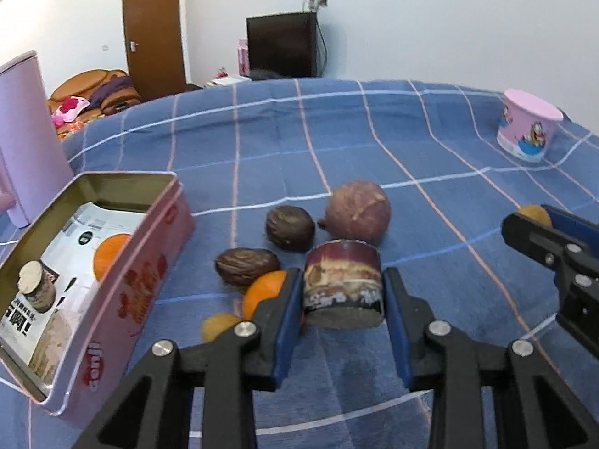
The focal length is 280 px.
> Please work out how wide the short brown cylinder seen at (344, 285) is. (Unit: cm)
3.1
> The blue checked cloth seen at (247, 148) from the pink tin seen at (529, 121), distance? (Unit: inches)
15.0
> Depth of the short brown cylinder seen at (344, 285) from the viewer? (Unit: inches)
4.0
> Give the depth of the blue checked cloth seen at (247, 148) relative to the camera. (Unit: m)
0.322
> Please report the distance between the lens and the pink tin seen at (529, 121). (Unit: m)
0.318
